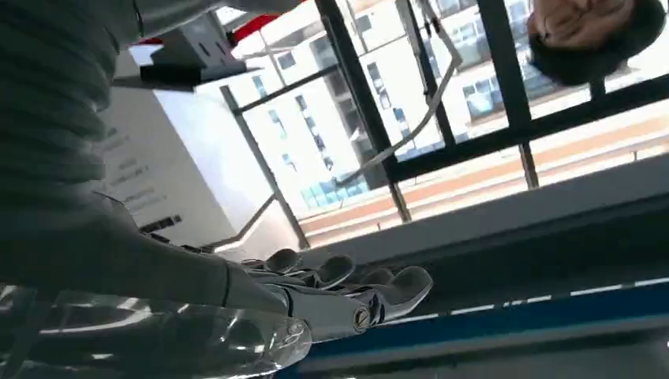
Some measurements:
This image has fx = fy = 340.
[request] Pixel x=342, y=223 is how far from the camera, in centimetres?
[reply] 378.7 cm
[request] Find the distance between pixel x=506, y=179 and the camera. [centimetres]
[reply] 327.3 cm
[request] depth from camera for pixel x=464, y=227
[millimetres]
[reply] 2926 mm
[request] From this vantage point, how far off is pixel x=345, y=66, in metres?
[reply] 3.160 m
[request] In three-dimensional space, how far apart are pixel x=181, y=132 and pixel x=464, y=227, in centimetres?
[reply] 249.2 cm
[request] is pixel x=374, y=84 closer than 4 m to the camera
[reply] yes
